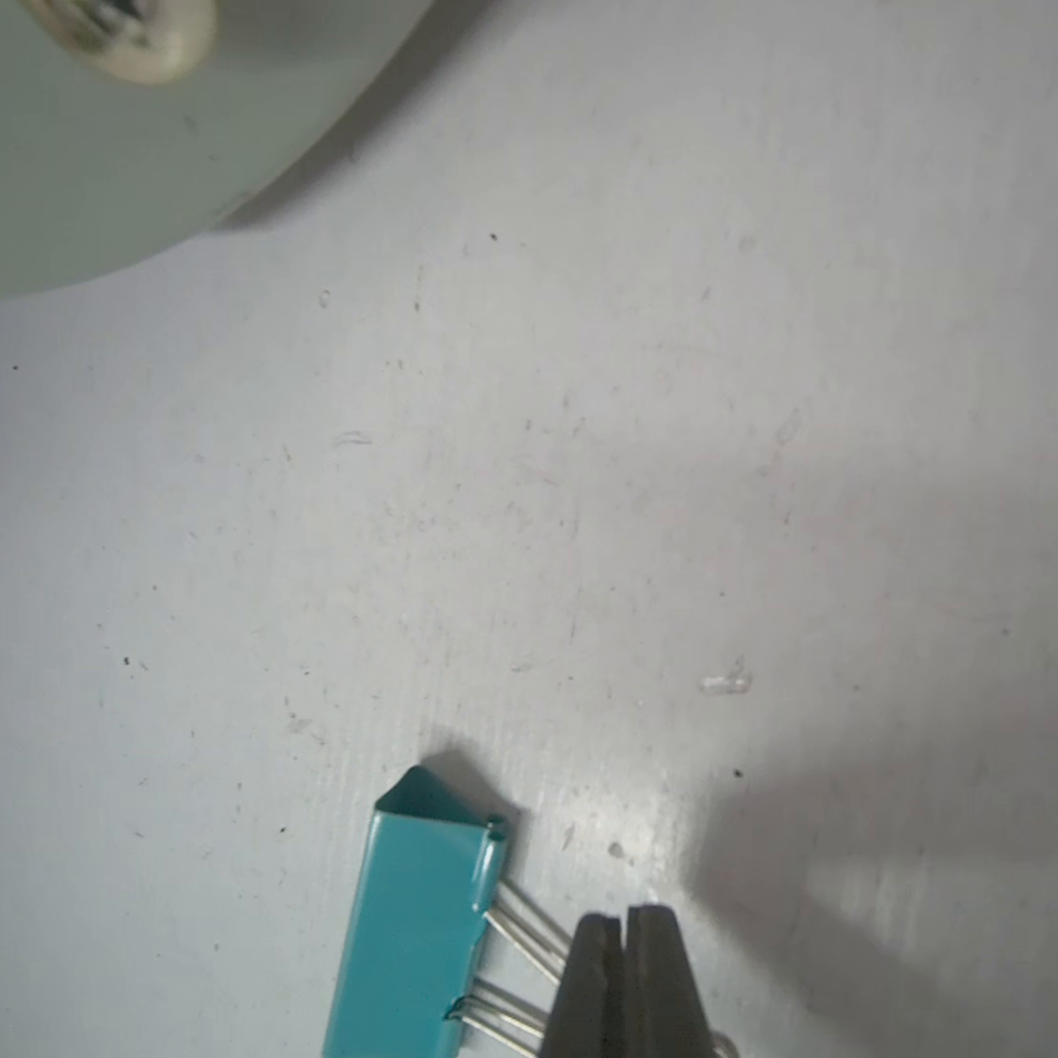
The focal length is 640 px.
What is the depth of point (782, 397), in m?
0.09
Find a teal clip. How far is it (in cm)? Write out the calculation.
Location: (437, 844)
Opposite edges: (353, 908), (483, 937)
Size in pixels = √((483 - 353)² + (937 - 908)²) = 133 px
True size ≈ 2.5 cm
Distance from the camera = focal length · true size / size in pixels = 640 · 2.5 / 133 = 12.0 cm
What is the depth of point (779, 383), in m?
0.09
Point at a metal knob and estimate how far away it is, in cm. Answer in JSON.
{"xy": [129, 15], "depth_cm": 7.2}
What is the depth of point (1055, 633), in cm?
7.6
